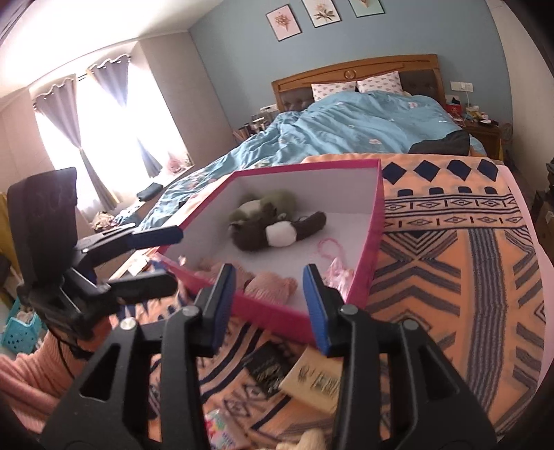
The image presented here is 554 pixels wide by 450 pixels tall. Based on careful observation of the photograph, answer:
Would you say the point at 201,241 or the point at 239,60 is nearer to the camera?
the point at 201,241

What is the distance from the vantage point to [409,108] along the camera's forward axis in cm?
106.2

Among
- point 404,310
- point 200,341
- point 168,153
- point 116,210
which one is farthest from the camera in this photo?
point 168,153

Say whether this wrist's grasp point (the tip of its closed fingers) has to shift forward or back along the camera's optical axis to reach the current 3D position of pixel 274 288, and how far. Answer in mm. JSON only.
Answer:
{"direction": "forward", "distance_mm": 110}

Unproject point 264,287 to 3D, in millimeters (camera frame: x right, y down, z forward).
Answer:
(-5, 82, 240)

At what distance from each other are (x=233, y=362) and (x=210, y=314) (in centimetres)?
21.2

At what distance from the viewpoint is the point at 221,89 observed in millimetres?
2489

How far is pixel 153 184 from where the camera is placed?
7.242ft

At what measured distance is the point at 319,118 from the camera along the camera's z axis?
1.273 meters

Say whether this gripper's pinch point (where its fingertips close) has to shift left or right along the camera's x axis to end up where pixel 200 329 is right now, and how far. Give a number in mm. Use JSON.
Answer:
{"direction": "left", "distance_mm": 27}

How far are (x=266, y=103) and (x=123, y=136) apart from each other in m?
1.765

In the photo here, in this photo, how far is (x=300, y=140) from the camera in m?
1.139

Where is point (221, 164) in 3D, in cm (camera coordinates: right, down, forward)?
(-29.6, -32.8, 128.8)

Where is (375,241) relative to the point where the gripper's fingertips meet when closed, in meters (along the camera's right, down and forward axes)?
(0.123, -0.008, 0.095)

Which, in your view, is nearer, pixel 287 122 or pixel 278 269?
pixel 278 269

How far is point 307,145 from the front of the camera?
104.3cm

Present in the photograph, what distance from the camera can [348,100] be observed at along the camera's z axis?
1359 mm

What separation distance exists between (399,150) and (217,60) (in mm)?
2596

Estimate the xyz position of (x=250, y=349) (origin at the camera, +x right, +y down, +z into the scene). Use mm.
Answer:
(-23, 170, 235)

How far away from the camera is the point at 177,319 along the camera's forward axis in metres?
0.070

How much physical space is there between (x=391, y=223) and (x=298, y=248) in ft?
0.525

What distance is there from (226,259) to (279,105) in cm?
221.6

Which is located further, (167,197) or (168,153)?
(168,153)

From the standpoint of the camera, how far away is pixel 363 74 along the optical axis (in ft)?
4.838

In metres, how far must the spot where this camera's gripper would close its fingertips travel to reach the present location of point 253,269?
0.222

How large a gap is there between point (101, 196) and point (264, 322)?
2431 mm

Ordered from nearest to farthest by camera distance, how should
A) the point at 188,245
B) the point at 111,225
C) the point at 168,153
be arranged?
the point at 188,245 < the point at 111,225 < the point at 168,153
